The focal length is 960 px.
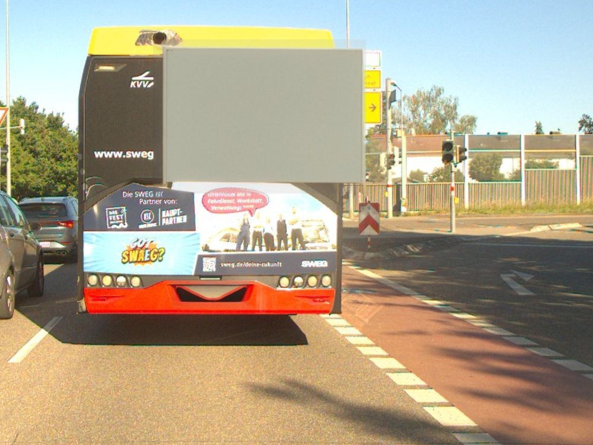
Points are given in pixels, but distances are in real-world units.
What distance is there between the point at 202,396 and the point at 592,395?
11.1 feet

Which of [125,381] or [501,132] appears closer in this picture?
[125,381]

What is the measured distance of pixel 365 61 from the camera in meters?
31.0

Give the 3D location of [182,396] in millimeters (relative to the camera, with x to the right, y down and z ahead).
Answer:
(-1061, 1537, 8918)

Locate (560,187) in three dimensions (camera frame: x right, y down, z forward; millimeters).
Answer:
(17992, -2274, 67497)

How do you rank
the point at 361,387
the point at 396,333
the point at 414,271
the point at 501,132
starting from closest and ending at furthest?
the point at 361,387 → the point at 396,333 → the point at 414,271 → the point at 501,132

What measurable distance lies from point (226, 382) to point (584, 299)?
27.3 feet

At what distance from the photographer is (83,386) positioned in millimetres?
7576

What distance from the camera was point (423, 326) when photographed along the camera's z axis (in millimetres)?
11550

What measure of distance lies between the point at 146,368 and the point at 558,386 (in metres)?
3.45

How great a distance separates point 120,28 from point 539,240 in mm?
22117

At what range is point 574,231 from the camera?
33.3 metres

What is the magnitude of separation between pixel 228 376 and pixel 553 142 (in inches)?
2456

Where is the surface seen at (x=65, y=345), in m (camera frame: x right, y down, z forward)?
(-2.32, 1.18, 9.57)

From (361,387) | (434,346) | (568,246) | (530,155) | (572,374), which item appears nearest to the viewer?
(361,387)

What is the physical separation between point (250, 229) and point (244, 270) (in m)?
0.37

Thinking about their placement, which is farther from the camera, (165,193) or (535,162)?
(535,162)

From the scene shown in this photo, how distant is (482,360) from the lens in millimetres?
9148

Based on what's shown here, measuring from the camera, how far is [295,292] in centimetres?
920

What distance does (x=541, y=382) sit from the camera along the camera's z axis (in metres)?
8.19

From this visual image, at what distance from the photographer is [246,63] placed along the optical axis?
898cm

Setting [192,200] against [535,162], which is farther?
[535,162]

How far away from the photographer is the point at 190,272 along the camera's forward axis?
29.6ft
